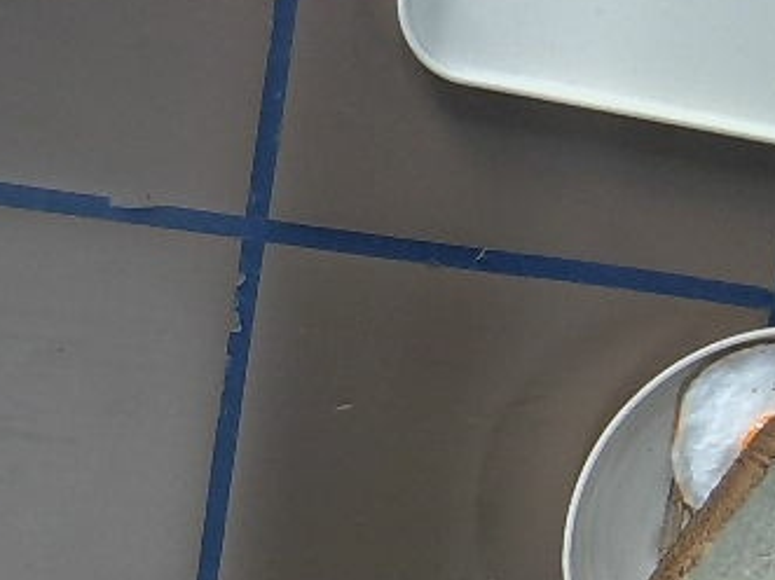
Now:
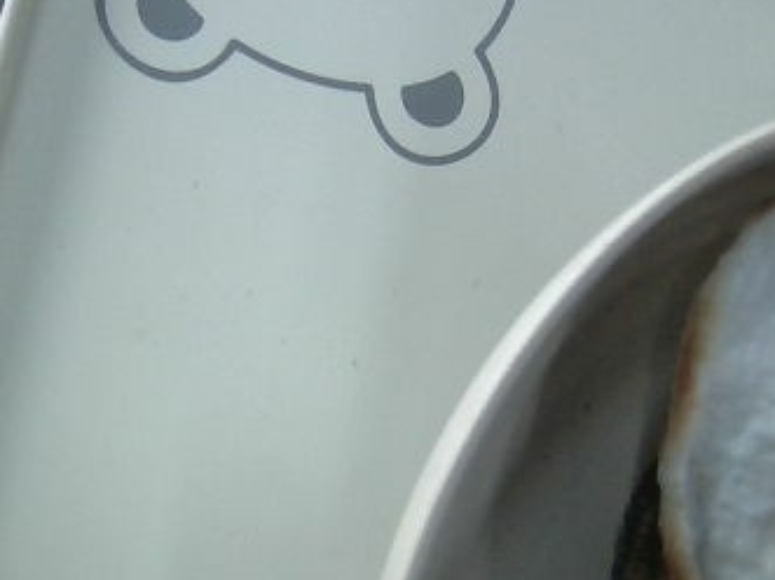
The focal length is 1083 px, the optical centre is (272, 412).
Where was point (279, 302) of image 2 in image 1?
out of view
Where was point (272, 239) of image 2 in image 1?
out of view
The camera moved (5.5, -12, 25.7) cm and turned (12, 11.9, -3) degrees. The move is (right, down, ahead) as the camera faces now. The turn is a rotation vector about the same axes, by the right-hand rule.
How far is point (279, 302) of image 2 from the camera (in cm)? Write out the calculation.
Match in image 1: out of view, so can't triangulate
Estimated depth ~ 25.3 cm
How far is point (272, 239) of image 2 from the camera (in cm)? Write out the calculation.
Match in image 1: out of view, so can't triangulate
Estimated depth ~ 25.2 cm
